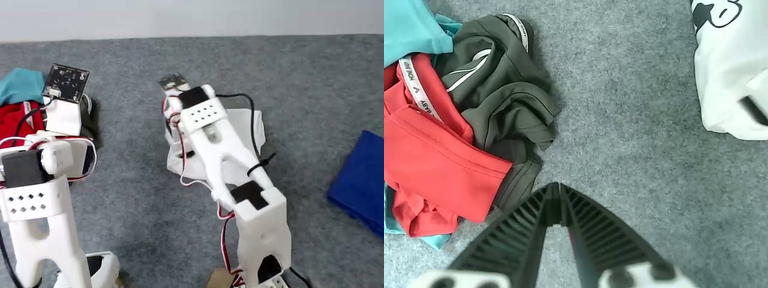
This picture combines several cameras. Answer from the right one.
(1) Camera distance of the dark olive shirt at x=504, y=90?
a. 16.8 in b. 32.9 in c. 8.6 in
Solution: c. 8.6 in
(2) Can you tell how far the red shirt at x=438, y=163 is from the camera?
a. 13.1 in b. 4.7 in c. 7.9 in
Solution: c. 7.9 in
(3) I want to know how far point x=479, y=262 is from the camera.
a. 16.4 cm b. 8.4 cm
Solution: b. 8.4 cm
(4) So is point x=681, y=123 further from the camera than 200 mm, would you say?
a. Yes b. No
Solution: a. Yes
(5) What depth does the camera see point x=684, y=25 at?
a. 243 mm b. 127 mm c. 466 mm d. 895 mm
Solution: a. 243 mm
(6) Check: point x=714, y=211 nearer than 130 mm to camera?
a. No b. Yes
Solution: a. No
